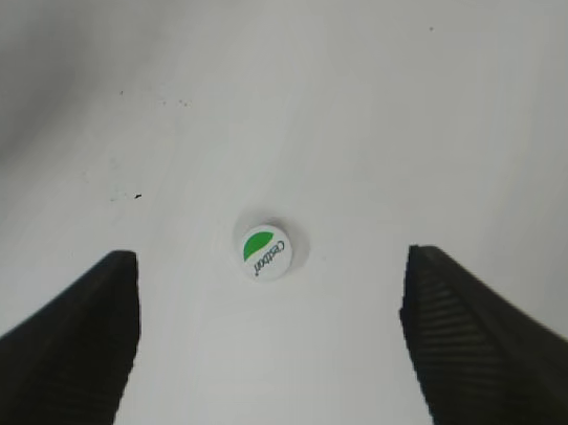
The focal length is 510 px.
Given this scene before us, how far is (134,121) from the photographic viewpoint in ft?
0.957

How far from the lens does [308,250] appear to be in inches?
11.16

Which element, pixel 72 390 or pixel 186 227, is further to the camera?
pixel 186 227

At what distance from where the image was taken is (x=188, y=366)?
11.20 inches

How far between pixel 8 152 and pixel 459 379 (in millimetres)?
284

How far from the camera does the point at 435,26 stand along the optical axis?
284 millimetres

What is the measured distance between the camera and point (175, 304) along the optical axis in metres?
0.286

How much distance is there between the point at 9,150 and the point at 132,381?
0.149 meters

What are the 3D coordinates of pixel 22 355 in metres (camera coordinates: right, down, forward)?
(-0.039, 0.021, 0.078)

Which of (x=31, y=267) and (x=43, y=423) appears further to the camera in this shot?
(x=31, y=267)

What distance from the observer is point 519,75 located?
0.922 feet

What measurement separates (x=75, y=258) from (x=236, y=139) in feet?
0.366

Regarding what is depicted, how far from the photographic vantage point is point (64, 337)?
0.084 m

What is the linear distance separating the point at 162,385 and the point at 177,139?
13.5 cm

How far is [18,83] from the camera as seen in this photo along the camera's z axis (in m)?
0.296

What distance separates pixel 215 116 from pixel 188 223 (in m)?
0.062

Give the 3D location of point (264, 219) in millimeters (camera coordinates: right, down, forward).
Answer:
(-11, 4, 285)

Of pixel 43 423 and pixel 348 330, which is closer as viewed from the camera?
pixel 43 423

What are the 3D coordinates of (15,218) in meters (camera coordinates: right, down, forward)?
(-0.153, 0.003, 0.293)

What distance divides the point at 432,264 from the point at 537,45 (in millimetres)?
229

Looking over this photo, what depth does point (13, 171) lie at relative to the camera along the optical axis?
29.5 centimetres
